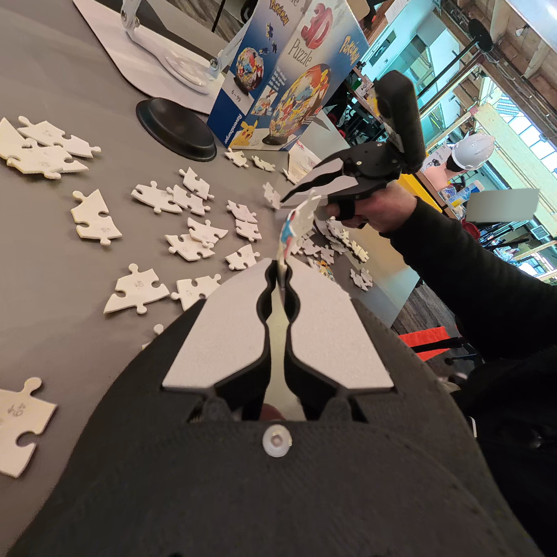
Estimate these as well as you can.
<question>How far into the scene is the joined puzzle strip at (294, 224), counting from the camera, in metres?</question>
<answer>About 0.127 metres</answer>
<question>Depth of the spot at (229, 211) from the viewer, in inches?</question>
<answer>About 10.3 inches</answer>
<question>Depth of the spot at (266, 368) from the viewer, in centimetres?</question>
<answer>About 7.4 centimetres</answer>
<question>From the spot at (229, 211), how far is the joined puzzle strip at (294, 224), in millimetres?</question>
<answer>About 156 millimetres</answer>
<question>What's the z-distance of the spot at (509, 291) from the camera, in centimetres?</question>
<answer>About 33.5 centimetres</answer>
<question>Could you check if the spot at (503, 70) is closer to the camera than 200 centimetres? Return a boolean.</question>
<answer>False</answer>
